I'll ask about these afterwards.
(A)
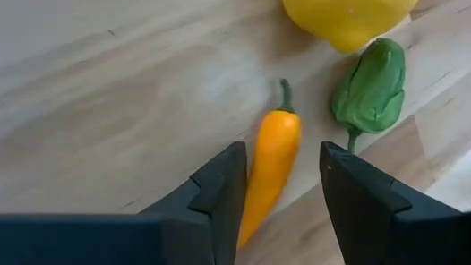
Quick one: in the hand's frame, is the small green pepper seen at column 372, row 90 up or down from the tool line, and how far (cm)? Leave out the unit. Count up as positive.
2.2
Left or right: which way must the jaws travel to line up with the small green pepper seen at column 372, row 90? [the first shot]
right
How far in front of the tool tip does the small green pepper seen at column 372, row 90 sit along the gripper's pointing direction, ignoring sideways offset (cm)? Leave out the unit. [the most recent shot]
1.4
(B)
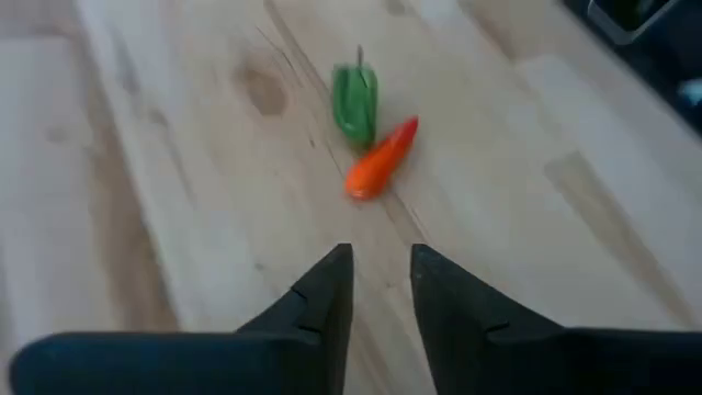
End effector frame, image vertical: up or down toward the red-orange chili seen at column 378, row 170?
up
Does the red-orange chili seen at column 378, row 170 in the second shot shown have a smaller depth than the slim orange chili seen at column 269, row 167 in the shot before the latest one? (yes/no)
No
